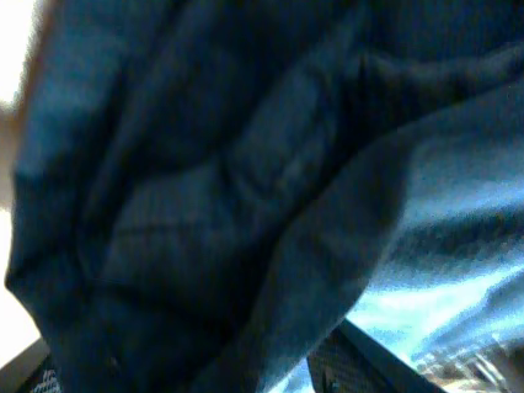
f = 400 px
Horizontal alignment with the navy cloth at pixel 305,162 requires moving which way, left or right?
right

